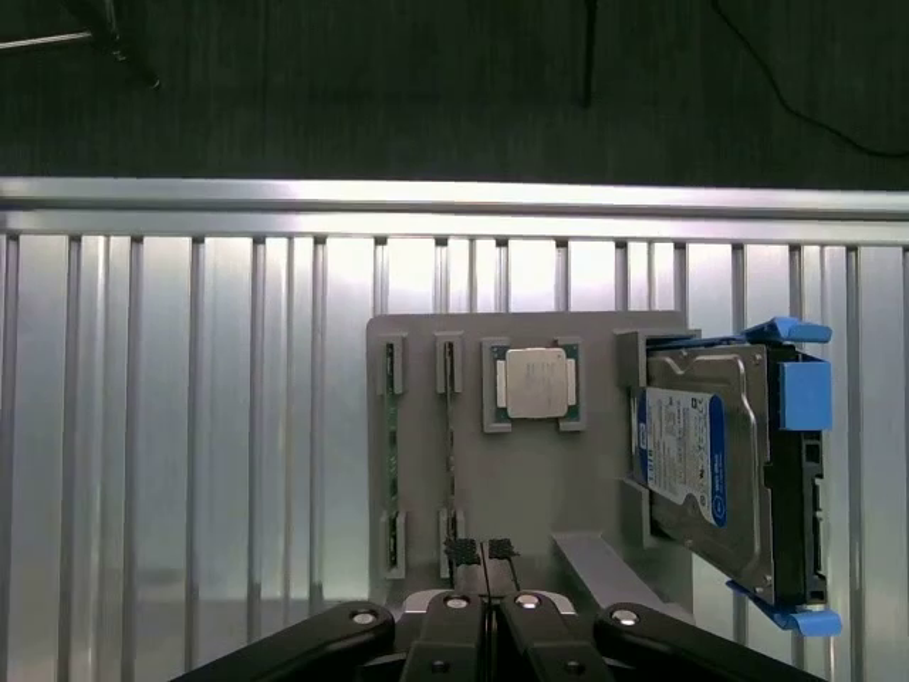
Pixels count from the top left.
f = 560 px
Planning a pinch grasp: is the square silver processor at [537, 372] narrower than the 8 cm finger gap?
Yes
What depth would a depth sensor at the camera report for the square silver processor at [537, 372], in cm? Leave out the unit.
34.4
